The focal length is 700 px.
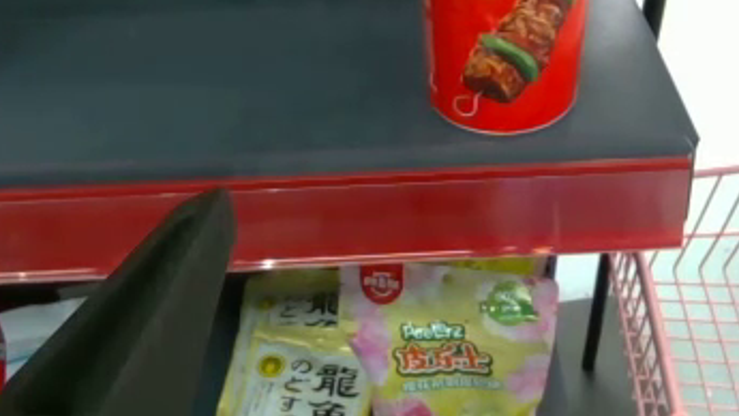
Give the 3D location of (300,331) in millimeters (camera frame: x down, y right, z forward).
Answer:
(128, -68, 714)

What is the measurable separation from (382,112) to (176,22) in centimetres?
14.3

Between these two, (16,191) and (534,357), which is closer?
(16,191)

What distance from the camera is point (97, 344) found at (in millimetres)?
91

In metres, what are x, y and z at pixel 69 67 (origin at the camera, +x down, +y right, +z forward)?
(-0.069, -0.147, 0.362)

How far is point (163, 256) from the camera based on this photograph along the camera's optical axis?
0.352 ft

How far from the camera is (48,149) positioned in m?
0.31

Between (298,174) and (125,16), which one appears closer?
(298,174)

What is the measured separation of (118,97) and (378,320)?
29.0 centimetres

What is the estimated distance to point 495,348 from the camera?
0.54 m

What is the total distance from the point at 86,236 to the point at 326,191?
10.3cm

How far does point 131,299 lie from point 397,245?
20.4 cm

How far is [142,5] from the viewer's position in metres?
0.40

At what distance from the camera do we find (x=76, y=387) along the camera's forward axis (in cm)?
8.5

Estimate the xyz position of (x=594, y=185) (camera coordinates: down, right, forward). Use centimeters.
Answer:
(-0.9, 9.6, 28.7)

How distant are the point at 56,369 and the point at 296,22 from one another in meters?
0.31

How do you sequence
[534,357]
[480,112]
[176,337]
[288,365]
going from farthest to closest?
[288,365] > [534,357] > [480,112] > [176,337]

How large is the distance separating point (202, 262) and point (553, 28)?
0.19 m

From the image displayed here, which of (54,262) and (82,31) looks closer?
(54,262)

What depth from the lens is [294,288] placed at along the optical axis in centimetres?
75.1

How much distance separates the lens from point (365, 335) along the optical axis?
1.860 feet

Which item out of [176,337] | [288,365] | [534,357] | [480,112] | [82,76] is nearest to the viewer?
[176,337]

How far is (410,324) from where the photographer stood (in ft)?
1.81
